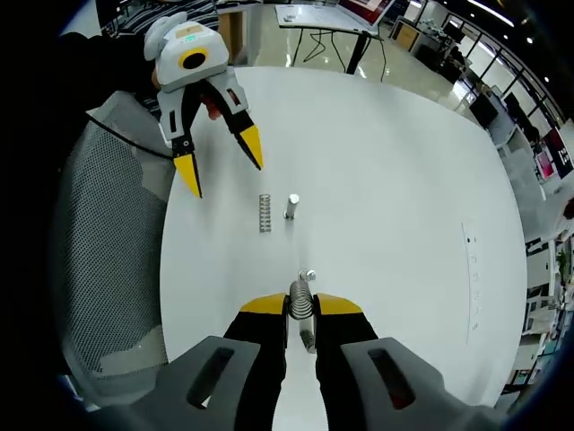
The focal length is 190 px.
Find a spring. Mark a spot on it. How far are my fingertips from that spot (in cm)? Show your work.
Where the fingertips would meet: at (299, 301), depth: about 12.5 cm
Spring: at (264, 197), depth: about 27.0 cm
Ahead = object depth - fingertip depth = 27.0 - 12.5 = 14.5 cm
Right of the fingertips: about -4.7 cm
Down from the fingertips: about -8.4 cm
Straight-line distance = sqrt(ahead^2 + right^2 + down^2) = sqrt(14.5^2 + (-4.7)^2 + (-8.4)^2) = 17.4 cm
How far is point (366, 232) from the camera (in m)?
0.270
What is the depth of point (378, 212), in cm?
28.4
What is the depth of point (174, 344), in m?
0.182
